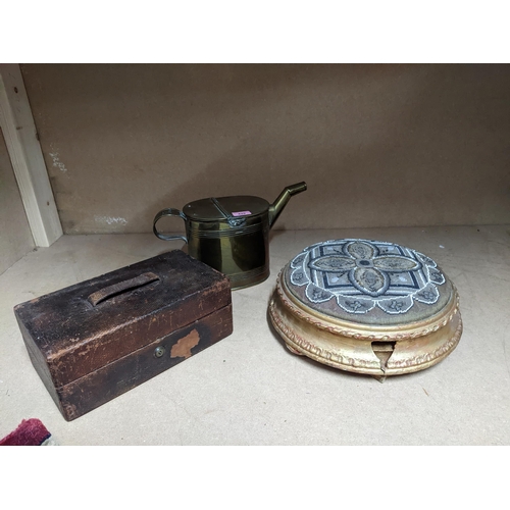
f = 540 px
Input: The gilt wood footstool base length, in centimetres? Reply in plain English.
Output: Estimated 29.6 centimeters.
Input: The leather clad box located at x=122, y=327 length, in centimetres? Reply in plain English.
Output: Estimated 32.8 centimeters.
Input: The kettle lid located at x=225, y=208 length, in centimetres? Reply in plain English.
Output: Estimated 17.2 centimeters.
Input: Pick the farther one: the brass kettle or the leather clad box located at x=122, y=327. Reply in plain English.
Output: It would be the brass kettle.
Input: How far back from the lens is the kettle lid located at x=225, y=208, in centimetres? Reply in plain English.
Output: The camera is 108.9 centimeters from the kettle lid located at x=225, y=208.
